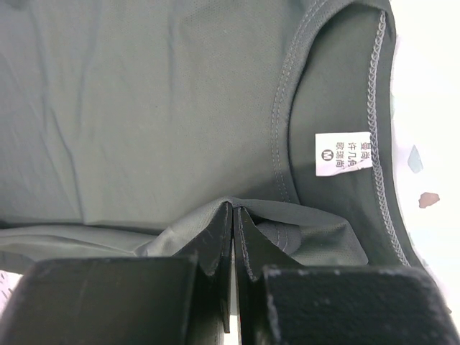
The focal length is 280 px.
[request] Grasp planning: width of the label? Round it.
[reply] Maybe 3cm.
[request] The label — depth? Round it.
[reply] Around 17cm.
